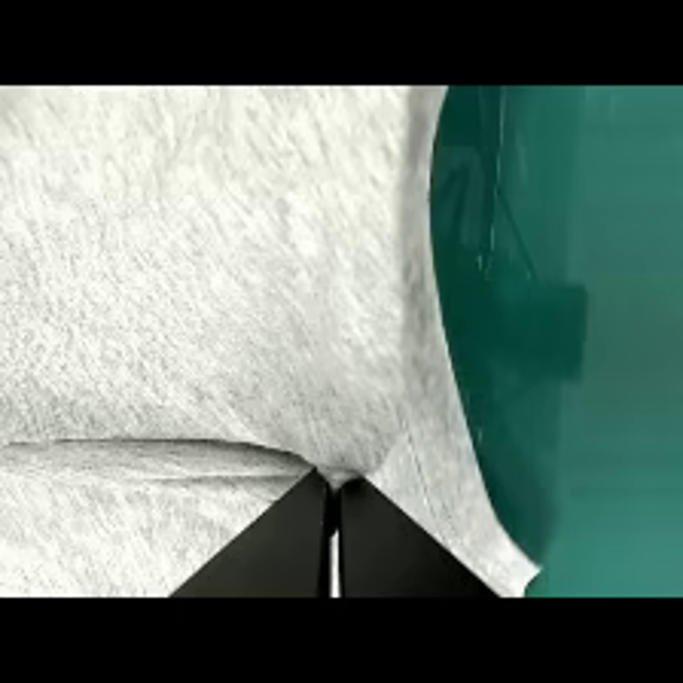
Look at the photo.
real distance the spot at pixel <349, 519> to the spot at pixel <382, 550>:
1.7 centimetres
real distance the spot at pixel <269, 568> to the spot at pixel <315, 516>:
2.4 centimetres
real distance the spot at pixel <410, 550> to the spot at pixel <346, 495>:
3.0 centimetres
depth to the spot at pixel <315, 516>:
13.4 centimetres
the spot at pixel <291, 507>/the spot at pixel <269, 568> farther from lens:
the spot at pixel <291, 507>
viewer distance to the spot at pixel <349, 519>:
13.4 centimetres
farther one between the spot at pixel <410, 550> and the spot at pixel <346, 495>:
the spot at pixel <346, 495>
depth of the spot at pixel <382, 550>:
11.8 centimetres
